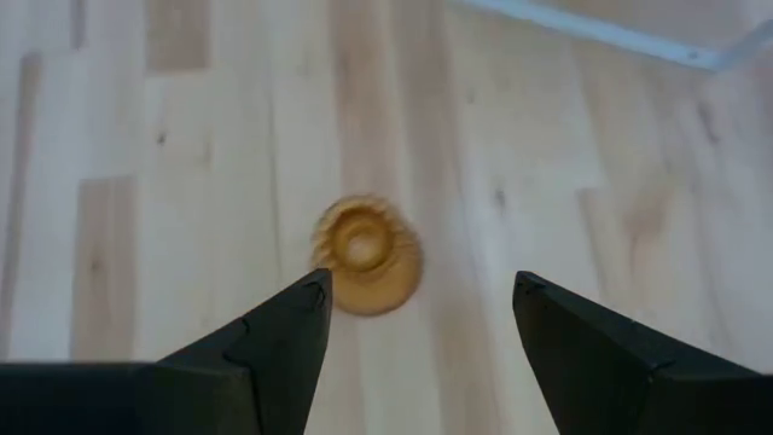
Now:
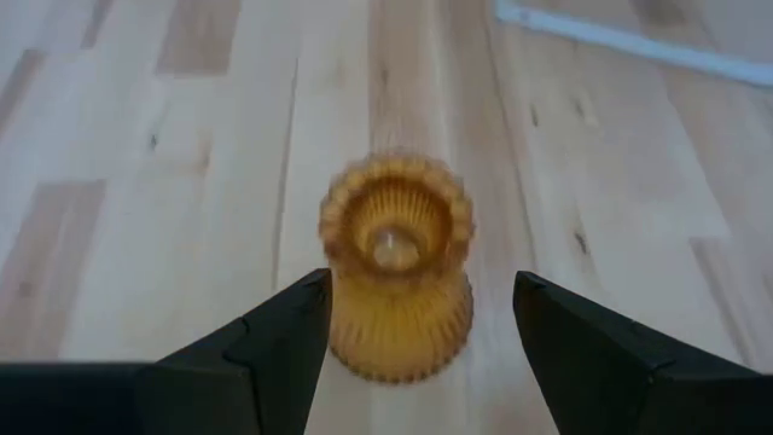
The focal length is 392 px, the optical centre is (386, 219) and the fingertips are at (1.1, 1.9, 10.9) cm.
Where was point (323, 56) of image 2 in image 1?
[291, 48]
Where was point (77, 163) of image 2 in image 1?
[105, 161]
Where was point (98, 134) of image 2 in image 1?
[113, 134]
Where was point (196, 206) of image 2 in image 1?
[209, 193]
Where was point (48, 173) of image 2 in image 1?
[83, 169]
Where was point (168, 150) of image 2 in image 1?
[176, 146]
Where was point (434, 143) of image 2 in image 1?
[390, 123]
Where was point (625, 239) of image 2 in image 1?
[531, 194]
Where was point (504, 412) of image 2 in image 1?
[450, 321]
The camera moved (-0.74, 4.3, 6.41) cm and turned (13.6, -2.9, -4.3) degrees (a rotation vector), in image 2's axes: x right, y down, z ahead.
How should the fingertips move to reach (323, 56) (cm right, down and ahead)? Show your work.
In image 1: (291, 48)
Lens distortion: small
Corrected for the turn = (291, 48) rotated by (-13.6, 2.9, 4.3) degrees = (326, 146)
Shift in y = 146 - 56 = 90 px
Pixels from centre = 146 - 219 = -73 px
Depth = (focal length * move down - pixels from centre * move ahead) / shift = (392 * 4.3 - (-73) * 6.41) / 90 = (1685.6 - (-467.93)) / 90 = 2153.53 / 90 = 23.9 cm
Right of the camera = (x - centre x) * depth / focal length = (323 - 386) * 23.9 / 392 = -3.8 cm
Down from the camera = (y - centre y) * depth / focal length = (56 - 219) * 23.9 / 392 = -9.9 cm
Offset = (right, down, depth) - fingertips = (-3.8, -9.9, 23.9) - (1.1, 1.9, 10.9) = (-4.9, -11.8, 13.0) cm
Is that point where the fingertips would close? no
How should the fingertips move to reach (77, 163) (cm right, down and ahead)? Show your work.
In image 1: (105, 161)
Lens distortion: small
Corrected for the turn = (105, 161) rotated by (-13.6, 2.9, 4.3) degrees = (139, 236)
Shift in y = 236 - 163 = 73 px
Pixels from centre = 236 - 219 = 17 px
Depth = (focal length * move down - pixels from centre * move ahead) / shift = (392 * 4.3 - 17 * 6.41) / 73 = (1685.6 - 108.97) / 73 = 1576.63 / 73 = 21.6 cm
Right of the camera ≈ -17.2 cm
Down from the camera ≈ -3.1 cm
Offset = (right, down, depth) - fingertips = (-17.2, -3.1, 21.6) - (1.1, 1.9, 10.9) = (-18.3, -5.0, 10.7) cm
Is that point where the fingertips would close? no
